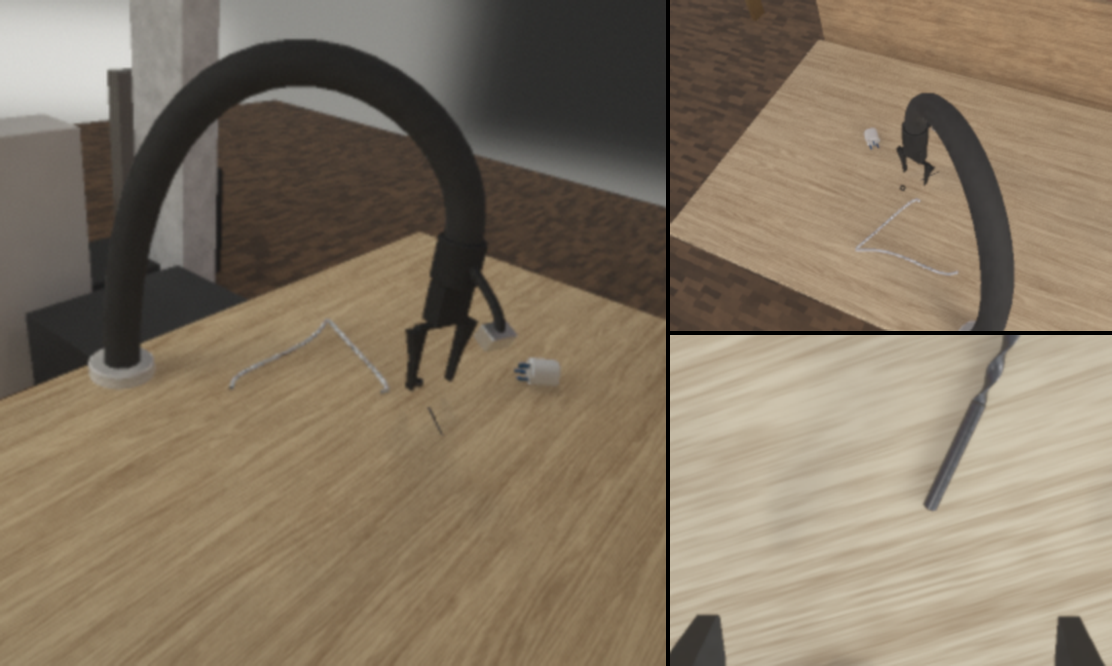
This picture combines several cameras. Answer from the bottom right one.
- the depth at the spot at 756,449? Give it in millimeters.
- 160 mm.
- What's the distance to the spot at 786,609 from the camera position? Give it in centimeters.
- 18.0 cm or so.
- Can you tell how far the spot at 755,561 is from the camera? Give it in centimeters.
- 17.4 cm or so.
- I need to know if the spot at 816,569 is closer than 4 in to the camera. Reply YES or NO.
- NO
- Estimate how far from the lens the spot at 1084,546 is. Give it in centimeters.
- The depth is 17.1 cm.
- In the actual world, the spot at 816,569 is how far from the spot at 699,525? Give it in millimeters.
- roughly 30 mm
